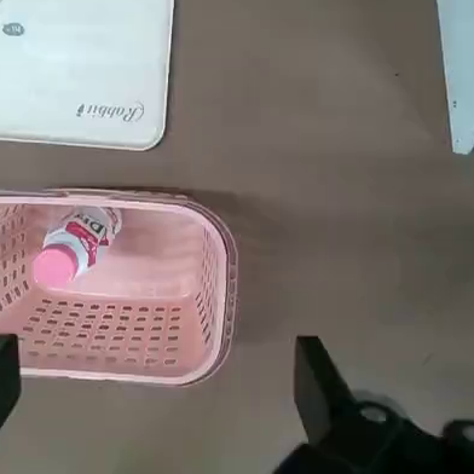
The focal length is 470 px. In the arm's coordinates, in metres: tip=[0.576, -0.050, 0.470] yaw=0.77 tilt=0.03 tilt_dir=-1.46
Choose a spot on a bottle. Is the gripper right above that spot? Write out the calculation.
Bottle: pixel (74, 247)
Going straight down, the gripper lands at: (190, 175)
Error right in the image ≈ -0.108 m
Error up in the image ≈ -0.047 m
Image right, in the arm's axes = (cos(yaw), sin(yaw)) = (cos(0.77), sin(0.77)) = (0.718, 0.696)
Image up, in the arm's axes = (-sin(yaw), cos(yaw)) = (-0.696, 0.718)
Move = error right * image right + error up * image up = -0.108 * (0.718, 0.696) + (-0.047) * (-0.696, 0.718) = (-0.045, -0.109) m
Target = tip + move = (0.576, -0.050) + (-0.045, -0.109) = (0.531, -0.159) m
Length of the move = sqrt((-0.045)^2 + (-0.109)^2) = 0.118 m
Lined up (within 0.02 m)? 0.118 >= 0.02, so no
